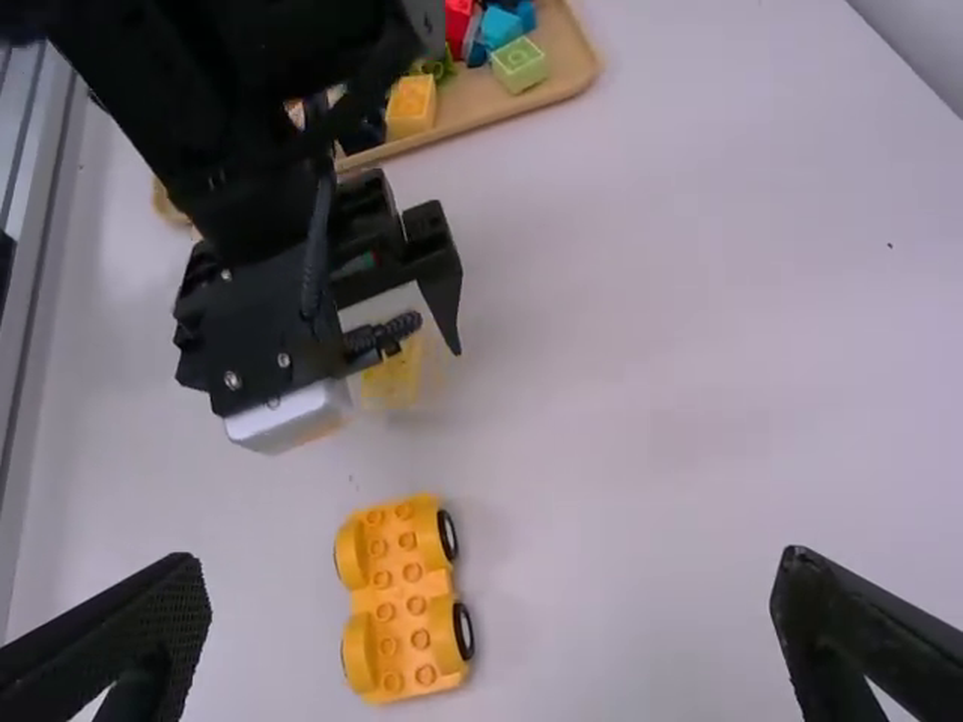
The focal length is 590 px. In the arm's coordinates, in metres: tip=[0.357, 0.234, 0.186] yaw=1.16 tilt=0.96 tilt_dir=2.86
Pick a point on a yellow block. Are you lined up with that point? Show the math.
Yellow block: pixel (413, 110)
Spot straight below the gripper: (570, 653)
Offset right in the image ≈ -0.091 m
Offset up in the image ≈ 0.374 m
Image right, in the arm's axes = (cos(yaw), sin(yaw)) = (cos(1.16), sin(1.16)) = (0.399, 0.917)
Image up, in the arm's axes = (-sin(yaw), cos(yaw)) = (-0.917, 0.399)
Move = offset right × image right + offset up × image up = -0.091 × (0.399, 0.917) + 0.374 × (-0.917, 0.399) = (-0.379, 0.066) m
Goal = tip + move = (0.357, 0.234) + (-0.379, 0.066) = (-0.022, 0.300) m
Length of the move = √((-0.379)² + 0.066²) = 0.385 m
Lined up (within 0.02 m)? 0.385 ≥ 0.02, so no
